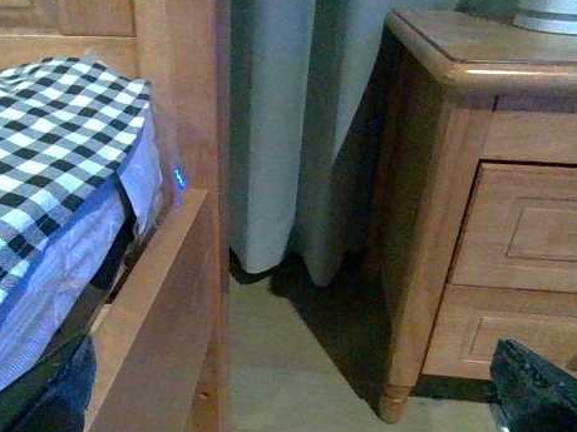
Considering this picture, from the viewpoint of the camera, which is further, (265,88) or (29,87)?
(265,88)

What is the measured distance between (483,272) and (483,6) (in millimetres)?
469

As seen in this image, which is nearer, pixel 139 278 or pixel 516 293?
pixel 139 278

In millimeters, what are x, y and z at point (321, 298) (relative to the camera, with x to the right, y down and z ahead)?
(60, 153, 919)

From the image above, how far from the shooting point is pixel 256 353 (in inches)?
31.08

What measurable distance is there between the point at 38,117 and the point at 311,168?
61.8 centimetres

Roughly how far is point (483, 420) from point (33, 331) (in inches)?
25.81

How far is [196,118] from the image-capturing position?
397 millimetres

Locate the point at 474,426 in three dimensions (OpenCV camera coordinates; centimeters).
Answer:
(25.4, 28.8, 68.3)

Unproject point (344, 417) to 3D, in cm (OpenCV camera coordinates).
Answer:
(7.8, 28.3, 69.1)

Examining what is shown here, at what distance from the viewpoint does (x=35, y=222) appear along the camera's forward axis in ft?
0.70

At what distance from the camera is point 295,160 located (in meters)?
0.86

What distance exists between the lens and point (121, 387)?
0.730ft

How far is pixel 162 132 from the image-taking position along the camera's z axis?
1.319 feet

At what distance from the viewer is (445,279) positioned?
0.55 meters

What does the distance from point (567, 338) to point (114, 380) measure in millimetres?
543

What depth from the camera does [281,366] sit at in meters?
0.77

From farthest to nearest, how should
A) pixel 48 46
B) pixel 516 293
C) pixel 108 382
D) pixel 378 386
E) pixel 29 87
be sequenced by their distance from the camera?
pixel 378 386 → pixel 516 293 → pixel 48 46 → pixel 29 87 → pixel 108 382

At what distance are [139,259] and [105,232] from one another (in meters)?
0.04

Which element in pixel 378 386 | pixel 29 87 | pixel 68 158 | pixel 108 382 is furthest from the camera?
pixel 378 386

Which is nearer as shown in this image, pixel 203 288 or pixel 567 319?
pixel 203 288

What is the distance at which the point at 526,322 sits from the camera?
0.58 m

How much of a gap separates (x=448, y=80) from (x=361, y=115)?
0.37 metres
